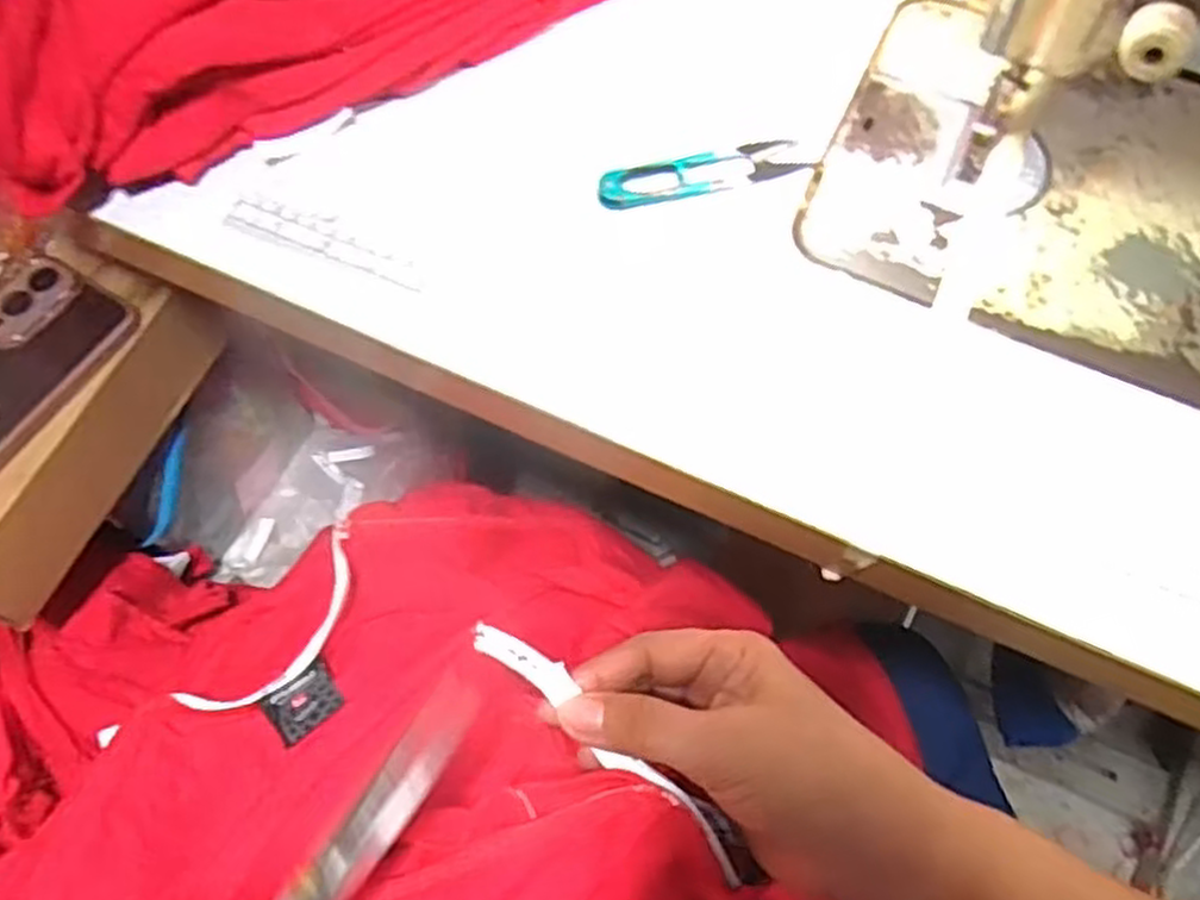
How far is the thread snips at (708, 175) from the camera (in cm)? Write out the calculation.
Edges: (596, 197), (818, 154)
Real size: about 10.4 cm
Apparent size = sqrt((818 - 596)^2 + (197 - 154)^2) = 226 px
Focal length: about 890 px
Depth = focal length * real size / apparent size = 890 * 10.4 / 226 = 41.0 cm
